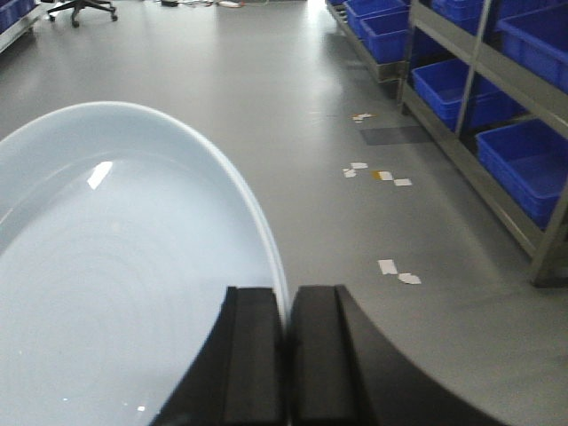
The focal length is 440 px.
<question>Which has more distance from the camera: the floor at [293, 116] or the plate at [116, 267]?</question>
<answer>floor</answer>
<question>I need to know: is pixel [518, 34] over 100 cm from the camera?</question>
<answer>Yes.</answer>
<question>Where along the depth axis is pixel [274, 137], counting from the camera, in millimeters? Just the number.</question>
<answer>2363</answer>
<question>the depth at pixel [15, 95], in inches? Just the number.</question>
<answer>112.3</answer>
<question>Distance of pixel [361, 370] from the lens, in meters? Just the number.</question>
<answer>0.078</answer>
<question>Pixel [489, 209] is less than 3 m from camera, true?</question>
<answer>Yes.</answer>
